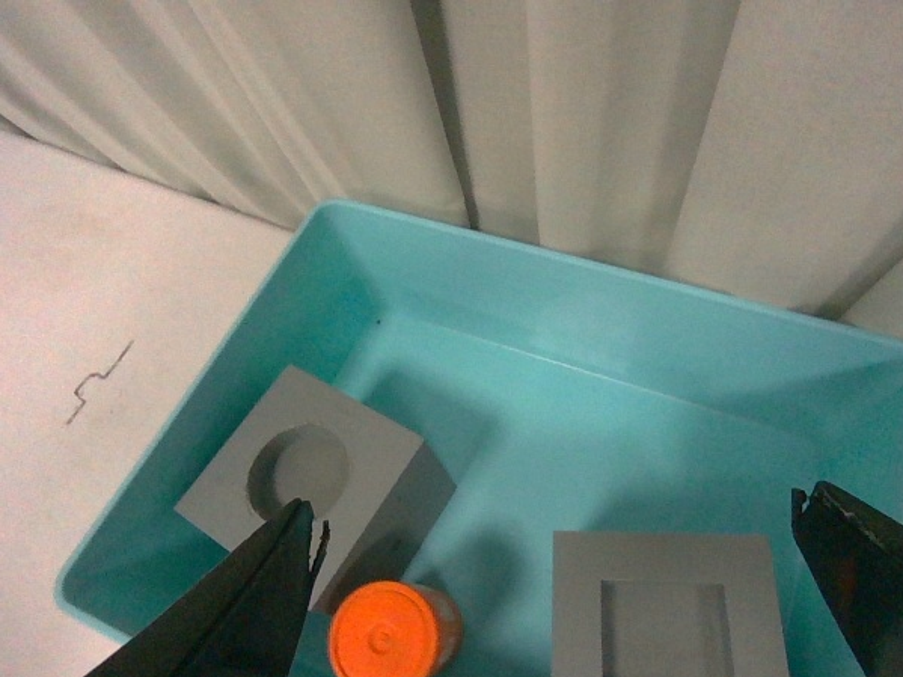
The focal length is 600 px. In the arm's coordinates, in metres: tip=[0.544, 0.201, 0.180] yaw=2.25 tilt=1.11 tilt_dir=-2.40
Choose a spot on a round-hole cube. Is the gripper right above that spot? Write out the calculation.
Round-hole cube: at (309, 483)
Going straight down, the gripper lands at: (549, 651)
Offset right in the picture ≈ -0.114 m
Offset up in the picture ≈ 0.077 m
Picture right, in the arm's axes = (cos(yaw), sin(yaw)) = (cos(2.25), sin(2.25)) = (-0.628, 0.778)
Picture up, in the arm's axes = (-sin(yaw), cos(yaw)) = (-0.778, -0.628)
Move = offset right * picture right + offset up * picture up = -0.114 * (-0.628, 0.778) + 0.077 * (-0.778, -0.628) = (0.012, -0.137) m
Target = tip + move = (0.544, 0.201) + (0.012, -0.137) = (0.556, 0.064) m
Length of the move = sqrt(0.012^2 + (-0.137)^2) = 0.138 m
Lined up (within 0.02 m)? 0.138 >= 0.02, so no
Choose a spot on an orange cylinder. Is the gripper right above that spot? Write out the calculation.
Orange cylinder: at (394, 641)
Going straight down, the gripper lands at: (549, 651)
Offset right in the picture ≈ -0.064 m
Offset up in the picture ≈ 0.004 m
Picture right, in the arm's axes = (cos(yaw), sin(yaw)) = (cos(2.25), sin(2.25)) = (-0.628, 0.778)
Picture up, in the arm's axes = (-sin(yaw), cos(yaw)) = (-0.778, -0.628)
Move = offset right * picture right + offset up * picture up = -0.064 * (-0.628, 0.778) + 0.004 * (-0.778, -0.628) = (0.037, -0.052) m
Target = tip + move = (0.544, 0.201) + (0.037, -0.052) = (0.581, 0.149) m
Length of the move = sqrt(0.037^2 + (-0.052)^2) = 0.064 m
Lined up (within 0.02 m)? 0.064 >= 0.02, so no
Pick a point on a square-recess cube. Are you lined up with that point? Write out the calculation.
Square-recess cube: at (671, 635)
Going straight down, the gripper lands at: (549, 651)
Offset right in the picture ≈ 0.050 m
Offset up in the picture ≈ 0.007 m
Picture right, in the arm's axes = (cos(yaw), sin(yaw)) = (cos(2.25), sin(2.25)) = (-0.628, 0.778)
Picture up, in the arm's axes = (-sin(yaw), cos(yaw)) = (-0.778, -0.628)
Move = offset right * picture right + offset up * picture up = 0.050 * (-0.628, 0.778) + 0.007 * (-0.778, -0.628) = (-0.037, 0.035) m
Target = tip + move = (0.544, 0.201) + (-0.037, 0.035) = (0.507, 0.236) m
Length of the move = sqrt((-0.037)^2 + 0.035^2) = 0.051 m
Lined up (within 0.02 m)? 0.051 >= 0.02, so no
